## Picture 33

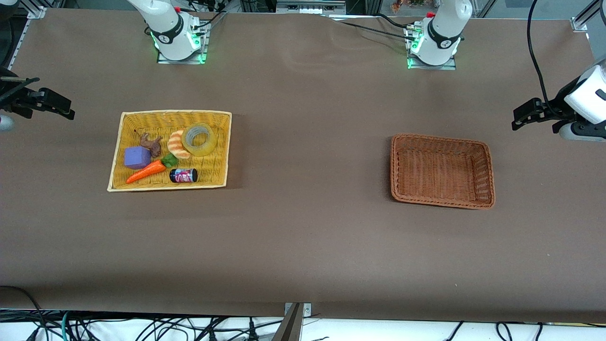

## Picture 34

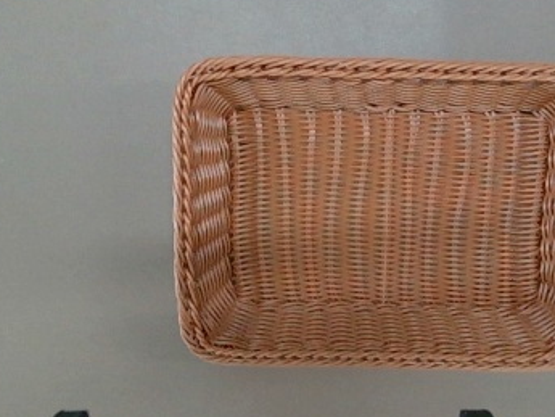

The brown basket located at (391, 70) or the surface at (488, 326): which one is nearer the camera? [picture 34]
brown basket located at (391, 70)
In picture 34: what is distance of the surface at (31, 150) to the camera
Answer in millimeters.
553
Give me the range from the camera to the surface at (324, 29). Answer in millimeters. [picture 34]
520
